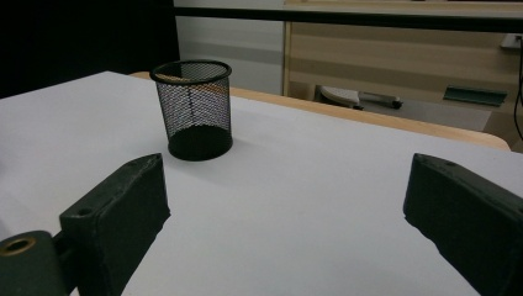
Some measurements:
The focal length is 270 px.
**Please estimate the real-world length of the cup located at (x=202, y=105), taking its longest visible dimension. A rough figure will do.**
close to 125 mm

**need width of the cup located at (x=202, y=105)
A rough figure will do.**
76 mm wide.

